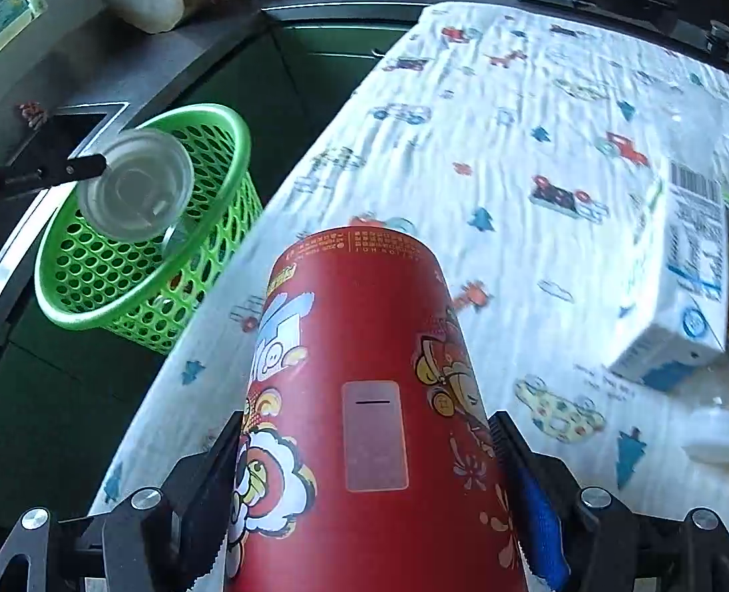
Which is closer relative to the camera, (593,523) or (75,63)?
(593,523)

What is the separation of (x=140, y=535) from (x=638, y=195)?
31.5 cm

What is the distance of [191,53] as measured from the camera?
22.26 inches

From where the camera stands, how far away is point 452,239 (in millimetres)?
251

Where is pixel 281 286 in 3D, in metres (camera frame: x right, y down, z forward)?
(-0.021, -0.002, 0.104)

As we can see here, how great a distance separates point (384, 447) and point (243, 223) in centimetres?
32.1

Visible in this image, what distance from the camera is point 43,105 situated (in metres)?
0.671

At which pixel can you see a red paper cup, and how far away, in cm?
[369,427], 7.2 cm

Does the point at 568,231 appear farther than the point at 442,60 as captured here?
No

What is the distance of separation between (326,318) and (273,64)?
2.517ft

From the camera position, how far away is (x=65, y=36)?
64.7 centimetres

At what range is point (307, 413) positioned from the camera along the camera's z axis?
0.250 feet

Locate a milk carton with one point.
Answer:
(683, 287)

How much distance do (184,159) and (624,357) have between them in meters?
0.324

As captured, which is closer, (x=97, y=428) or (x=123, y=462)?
(x=123, y=462)

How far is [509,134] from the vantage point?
11.29 inches

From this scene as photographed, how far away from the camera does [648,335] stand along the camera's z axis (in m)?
0.144

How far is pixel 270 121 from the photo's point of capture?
2.458ft

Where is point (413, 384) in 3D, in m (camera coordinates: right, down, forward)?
(0.010, 0.017, 0.080)
